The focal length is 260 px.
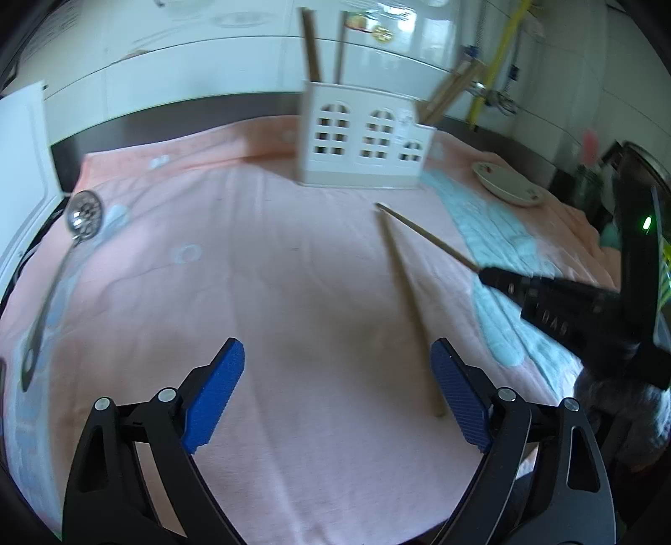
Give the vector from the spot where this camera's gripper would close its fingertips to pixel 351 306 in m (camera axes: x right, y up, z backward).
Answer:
(0.010, 0.007, -0.069)

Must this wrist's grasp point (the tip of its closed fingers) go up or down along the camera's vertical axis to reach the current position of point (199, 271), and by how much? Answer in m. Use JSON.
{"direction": "up", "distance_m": 0.034}

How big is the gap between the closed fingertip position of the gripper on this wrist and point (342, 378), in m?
0.043

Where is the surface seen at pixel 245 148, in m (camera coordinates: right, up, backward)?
(-0.148, 0.195, -0.360)

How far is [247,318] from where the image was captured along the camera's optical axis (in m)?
0.177

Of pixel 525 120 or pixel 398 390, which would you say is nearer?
pixel 398 390

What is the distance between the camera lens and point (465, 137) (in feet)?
1.655

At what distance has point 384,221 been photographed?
297 millimetres

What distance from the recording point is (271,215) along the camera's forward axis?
0.273 m

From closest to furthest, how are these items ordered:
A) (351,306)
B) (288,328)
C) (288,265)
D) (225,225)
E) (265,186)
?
(288,328), (351,306), (288,265), (225,225), (265,186)

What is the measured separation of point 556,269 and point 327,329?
36.7 cm

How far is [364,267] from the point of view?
234 millimetres

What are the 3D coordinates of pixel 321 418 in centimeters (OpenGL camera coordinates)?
(-1.0, -8.7, -13.5)

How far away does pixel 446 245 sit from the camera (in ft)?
0.905

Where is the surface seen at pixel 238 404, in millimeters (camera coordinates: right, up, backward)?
(-59, -80, -131)

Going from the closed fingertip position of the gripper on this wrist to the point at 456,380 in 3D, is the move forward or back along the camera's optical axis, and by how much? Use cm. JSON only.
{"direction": "back", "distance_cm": 4.9}

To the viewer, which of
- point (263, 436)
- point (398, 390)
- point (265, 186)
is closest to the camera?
point (263, 436)

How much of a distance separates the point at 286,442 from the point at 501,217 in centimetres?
45.1

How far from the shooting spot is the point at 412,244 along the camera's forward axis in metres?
0.273

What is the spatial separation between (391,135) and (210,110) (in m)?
0.290

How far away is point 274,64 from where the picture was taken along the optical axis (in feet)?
1.052

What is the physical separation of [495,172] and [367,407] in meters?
0.615

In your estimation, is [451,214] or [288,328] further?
[451,214]

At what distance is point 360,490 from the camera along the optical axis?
0.104m

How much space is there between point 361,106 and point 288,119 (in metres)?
0.162

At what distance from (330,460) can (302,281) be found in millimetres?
138

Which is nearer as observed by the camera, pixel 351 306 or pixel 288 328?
pixel 288 328
